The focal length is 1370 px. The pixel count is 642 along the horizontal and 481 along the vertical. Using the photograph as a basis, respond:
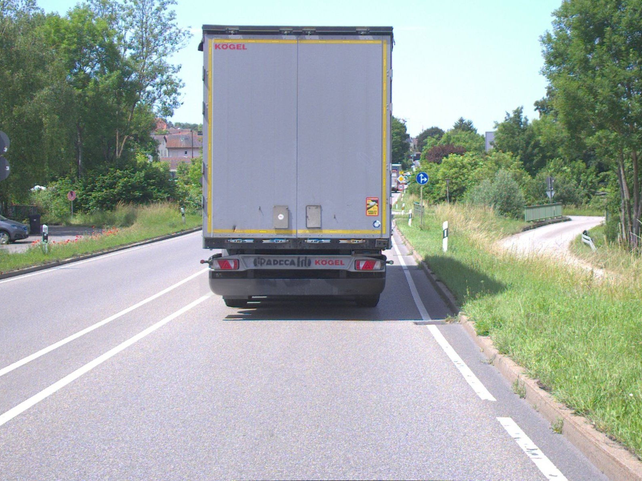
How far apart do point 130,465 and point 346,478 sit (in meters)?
1.35

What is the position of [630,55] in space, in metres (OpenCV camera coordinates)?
(12.67, -7.55, 56.17)

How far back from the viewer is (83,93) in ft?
254

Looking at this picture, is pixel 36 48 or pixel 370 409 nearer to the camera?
pixel 370 409

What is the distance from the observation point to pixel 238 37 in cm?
1791

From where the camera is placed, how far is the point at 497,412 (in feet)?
34.3

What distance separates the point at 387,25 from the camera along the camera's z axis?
17.9m

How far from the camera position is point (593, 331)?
13.7 m

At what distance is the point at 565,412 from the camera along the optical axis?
9755 mm

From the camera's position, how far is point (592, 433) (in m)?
8.79

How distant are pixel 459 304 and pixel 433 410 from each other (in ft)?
35.8

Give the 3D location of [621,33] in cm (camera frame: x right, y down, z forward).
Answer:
(1215, -831, 5536)

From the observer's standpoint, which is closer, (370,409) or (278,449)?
(278,449)

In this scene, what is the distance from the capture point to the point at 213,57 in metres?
17.7

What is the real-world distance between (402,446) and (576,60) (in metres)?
49.9

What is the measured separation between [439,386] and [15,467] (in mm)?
4790

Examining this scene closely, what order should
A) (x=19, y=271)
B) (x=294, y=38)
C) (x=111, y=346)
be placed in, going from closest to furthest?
(x=111, y=346) → (x=294, y=38) → (x=19, y=271)

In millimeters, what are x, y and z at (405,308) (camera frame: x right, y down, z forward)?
(1287, 1024, 20945)

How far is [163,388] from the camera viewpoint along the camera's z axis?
1176 cm

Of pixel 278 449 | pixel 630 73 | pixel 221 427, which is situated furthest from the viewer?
pixel 630 73

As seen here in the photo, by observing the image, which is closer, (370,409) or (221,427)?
(221,427)

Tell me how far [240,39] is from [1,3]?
2295 inches

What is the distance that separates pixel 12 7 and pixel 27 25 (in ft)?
4.02
